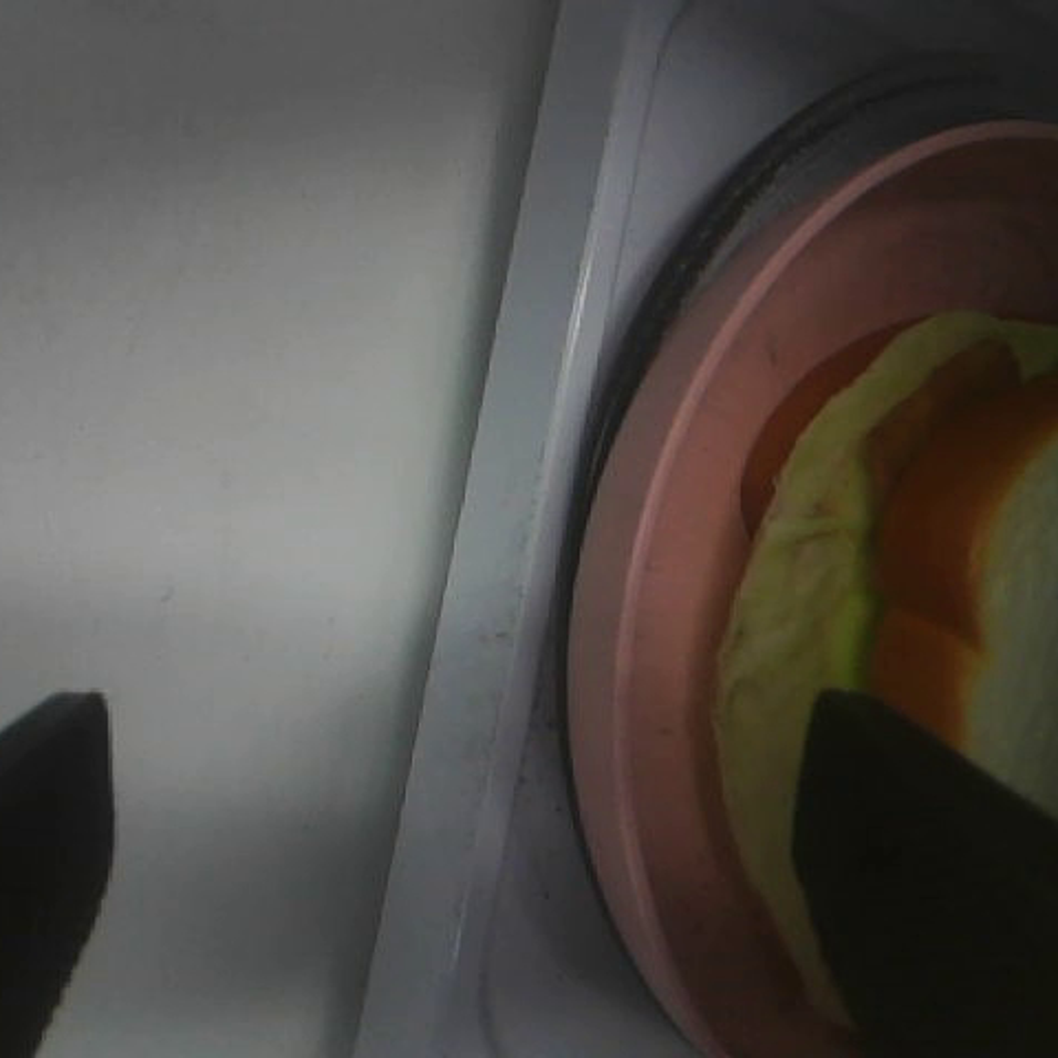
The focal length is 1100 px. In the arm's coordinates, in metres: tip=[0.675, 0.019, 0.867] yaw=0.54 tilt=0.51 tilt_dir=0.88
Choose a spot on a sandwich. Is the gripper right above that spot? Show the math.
Sandwich: at (992, 574)
Spot straight below the gripper: (164, 531)
Error right in the image ≈ 0.129 m
Error up in the image ≈ -0.002 m
Image right, in the arm's axes = (cos(yaw), sin(yaw)) = (cos(0.54), sin(0.54)) = (0.858, 0.514)
Image up, in the arm's axes = (-sin(yaw), cos(yaw)) = (-0.514, 0.858)
Move = error right × image right + error up × image up = 0.129 × (0.858, 0.514) + (-0.002) × (-0.514, 0.858) = (0.112, 0.065) m
New position = tip + move = (0.675, 0.019) + (0.112, 0.065) = (0.787, 0.084) m
Length of the move = √(0.112² + 0.065²) = 0.129 m
Lined up (within 0.02 m)? 0.129 ≥ 0.02, so no
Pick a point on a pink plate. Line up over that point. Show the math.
Pink plate: at (662, 616)
Spot straight below the gripper: (164, 531)
Error right in the image ≈ 0.085 m
Error up in the image ≈ -0.015 m
Image right, in the arm's axes = (cos(yaw), sin(yaw)) = (cos(0.54), sin(0.54)) = (0.858, 0.514)
Image up, in the arm's axes = (-sin(yaw), cos(yaw)) = (-0.514, 0.858)
Move = error right × image right + error up × image up = 0.085 × (0.858, 0.514) + (-0.015) × (-0.514, 0.858) = (0.081, 0.031) m
New position = tip + move = (0.675, 0.019) + (0.081, 0.031) = (0.756, 0.050) m
Length of the move = √(0.081² + 0.031²) = 0.087 m
Lined up before moving (within 0.02 m)? 0.087 ≥ 0.02, so no
